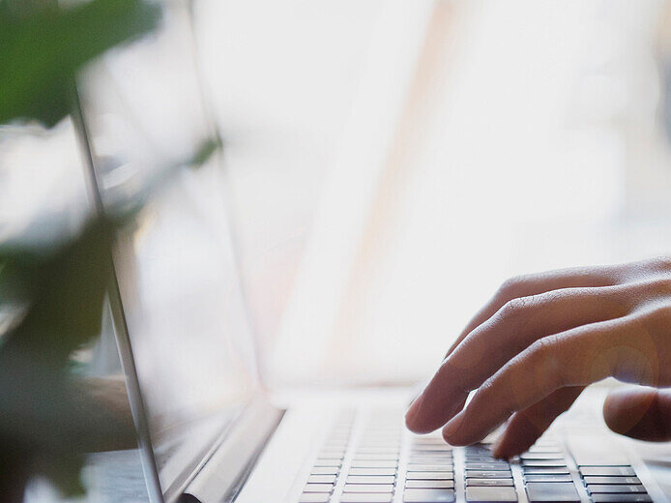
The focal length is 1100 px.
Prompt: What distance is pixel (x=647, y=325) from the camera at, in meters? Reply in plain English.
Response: From the lens, pixel (x=647, y=325) is about 0.347 meters away.

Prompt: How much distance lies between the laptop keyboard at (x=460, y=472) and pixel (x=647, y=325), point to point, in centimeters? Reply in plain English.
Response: The distance from the laptop keyboard at (x=460, y=472) to pixel (x=647, y=325) is 8.1 centimeters.

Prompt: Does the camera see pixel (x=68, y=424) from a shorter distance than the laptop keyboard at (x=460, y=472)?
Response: yes

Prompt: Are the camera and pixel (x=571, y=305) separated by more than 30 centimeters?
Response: yes

